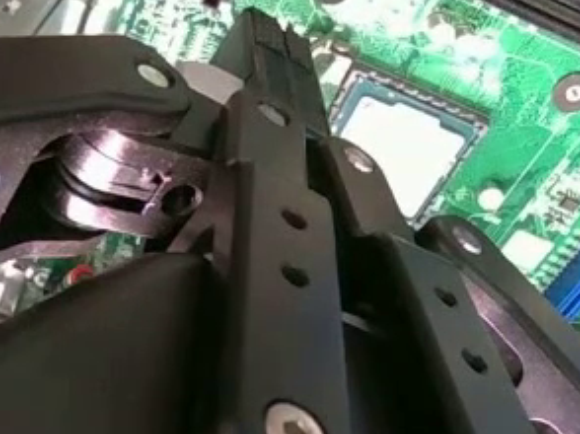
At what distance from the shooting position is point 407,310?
101 mm

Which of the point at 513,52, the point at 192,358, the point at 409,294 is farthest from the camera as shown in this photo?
the point at 513,52

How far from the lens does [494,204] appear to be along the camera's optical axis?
0.24 metres

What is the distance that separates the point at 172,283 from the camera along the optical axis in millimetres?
92

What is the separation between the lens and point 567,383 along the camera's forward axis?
0.378ft

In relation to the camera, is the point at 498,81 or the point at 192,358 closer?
the point at 192,358

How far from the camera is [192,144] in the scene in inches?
4.86

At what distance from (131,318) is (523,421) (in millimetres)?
45

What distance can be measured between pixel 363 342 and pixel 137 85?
4.9 centimetres

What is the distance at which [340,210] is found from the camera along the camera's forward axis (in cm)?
12.6

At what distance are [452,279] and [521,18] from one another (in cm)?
12.3

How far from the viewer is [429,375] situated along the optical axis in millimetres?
92

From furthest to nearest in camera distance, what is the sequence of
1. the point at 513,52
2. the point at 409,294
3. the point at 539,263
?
the point at 539,263 → the point at 513,52 → the point at 409,294

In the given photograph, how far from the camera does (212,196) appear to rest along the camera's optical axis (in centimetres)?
11.4

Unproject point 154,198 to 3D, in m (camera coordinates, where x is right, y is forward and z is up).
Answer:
(-0.022, 0.123, 0.003)

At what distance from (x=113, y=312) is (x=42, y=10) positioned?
93 mm

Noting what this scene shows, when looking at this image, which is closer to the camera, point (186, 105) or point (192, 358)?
point (192, 358)

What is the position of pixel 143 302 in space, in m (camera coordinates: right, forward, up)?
(-0.017, 0.087, -0.010)

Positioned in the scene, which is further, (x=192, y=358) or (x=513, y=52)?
(x=513, y=52)

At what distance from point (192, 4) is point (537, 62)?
96 mm

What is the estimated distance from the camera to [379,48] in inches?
8.66

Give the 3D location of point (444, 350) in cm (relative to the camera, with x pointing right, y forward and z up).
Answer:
(1.8, 9.4, -1.6)

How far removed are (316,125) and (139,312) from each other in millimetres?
70
